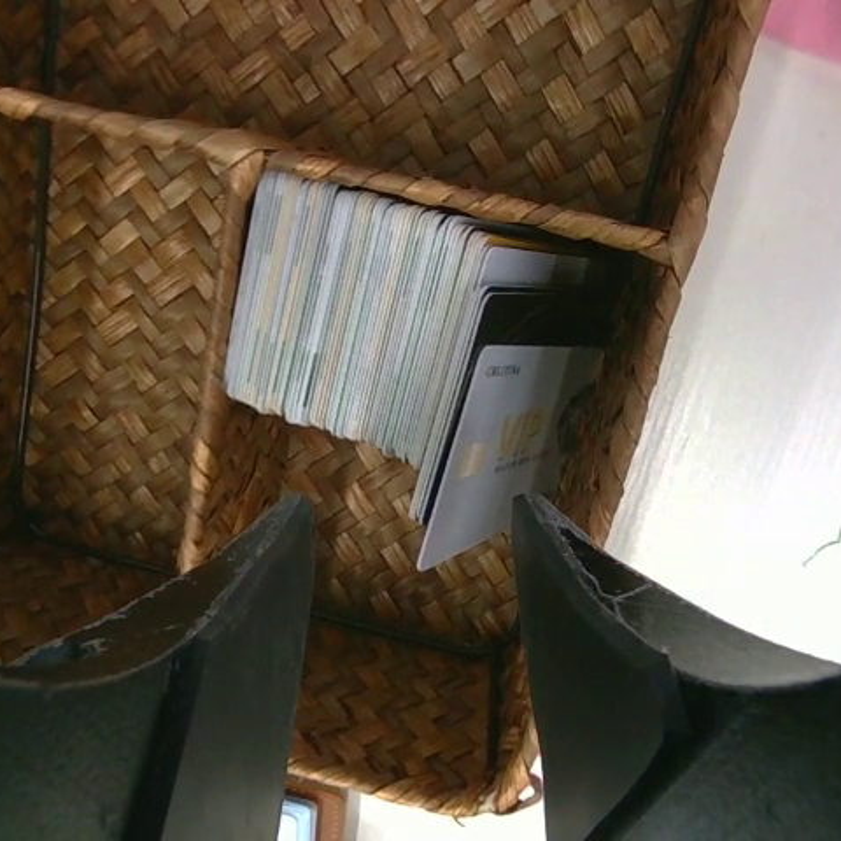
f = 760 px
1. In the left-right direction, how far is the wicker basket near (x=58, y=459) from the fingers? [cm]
Should be 12.7 cm left.
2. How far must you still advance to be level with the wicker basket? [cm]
Around 7.9 cm to go.
